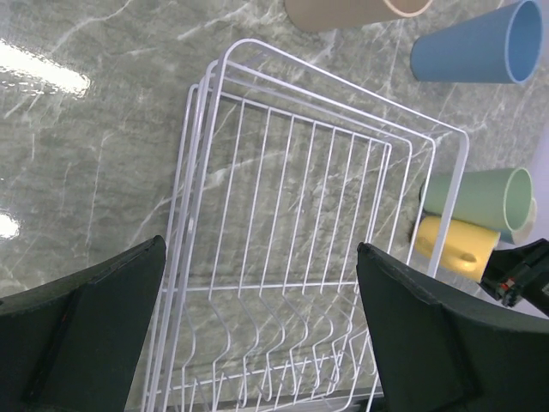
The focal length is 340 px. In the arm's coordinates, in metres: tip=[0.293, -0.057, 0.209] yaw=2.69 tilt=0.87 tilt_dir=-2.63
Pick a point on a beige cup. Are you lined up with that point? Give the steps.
Beige cup: pixel (310, 15)
Going straight down, the gripper lands at: (148, 191)
Offset right in the image: about 0.151 m
Offset up in the image: about 0.167 m
Image right, in the arm's axes = (cos(yaw), sin(yaw)) = (cos(2.69), sin(2.69)) = (-0.900, 0.436)
Image up, in the arm's axes = (-sin(yaw), cos(yaw)) = (-0.436, -0.900)
Move = offset right * image right + offset up * image up = 0.151 * (-0.900, 0.436) + 0.167 * (-0.436, -0.900) = (-0.209, -0.084) m
Goal = tip + move = (0.293, -0.057) + (-0.209, -0.084) = (0.084, -0.141) m
Length of the move = sqrt((-0.209)^2 + (-0.084)^2) = 0.225 m
Lined up (within 0.02 m)? 0.225 >= 0.02, so no
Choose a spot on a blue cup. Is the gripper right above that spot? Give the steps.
Blue cup: pixel (494, 47)
Going straight down, the gripper lands at: (148, 191)
Offset right in the image: about 0.344 m
Offset up in the image: about 0.149 m
Image right, in the arm's axes = (cos(yaw), sin(yaw)) = (cos(2.69), sin(2.69)) = (-0.900, 0.436)
Image up, in the arm's axes = (-sin(yaw), cos(yaw)) = (-0.436, -0.900)
Move = offset right * image right + offset up * image up = 0.344 * (-0.900, 0.436) + 0.149 * (-0.436, -0.900) = (-0.375, 0.016) m
Goal = tip + move = (0.293, -0.057) + (-0.375, 0.016) = (-0.082, -0.041) m
Length of the move = sqrt((-0.375)^2 + 0.016^2) = 0.375 m
Lined up (within 0.02 m)? 0.375 >= 0.02, so no
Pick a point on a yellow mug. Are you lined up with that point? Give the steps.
Yellow mug: pixel (469, 244)
Going straight down, the gripper lands at: (148, 191)
Offset right in the image: about 0.412 m
Offset up in the image: about -0.096 m
Image right, in the arm's axes = (cos(yaw), sin(yaw)) = (cos(2.69), sin(2.69)) = (-0.900, 0.436)
Image up, in the arm's axes = (-sin(yaw), cos(yaw)) = (-0.436, -0.900)
Move = offset right * image right + offset up * image up = 0.412 * (-0.900, 0.436) + (-0.096) * (-0.436, -0.900) = (-0.329, 0.266) m
Goal = tip + move = (0.293, -0.057) + (-0.329, 0.266) = (-0.036, 0.209) m
Length of the move = sqrt((-0.329)^2 + 0.266^2) = 0.423 m
Lined up (within 0.02 m)? 0.423 >= 0.02, so no
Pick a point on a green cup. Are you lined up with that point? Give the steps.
Green cup: pixel (494, 197)
Going straight down, the gripper lands at: (148, 191)
Offset right in the image: about 0.405 m
Offset up in the image: about -0.025 m
Image right, in the arm's axes = (cos(yaw), sin(yaw)) = (cos(2.69), sin(2.69)) = (-0.900, 0.436)
Image up, in the arm's axes = (-sin(yaw), cos(yaw)) = (-0.436, -0.900)
Move = offset right * image right + offset up * image up = 0.405 * (-0.900, 0.436) + (-0.025) * (-0.436, -0.900) = (-0.354, 0.199) m
Goal = tip + move = (0.293, -0.057) + (-0.354, 0.199) = (-0.061, 0.142) m
Length of the move = sqrt((-0.354)^2 + 0.199^2) = 0.406 m
Lined up (within 0.02 m)? 0.406 >= 0.02, so no
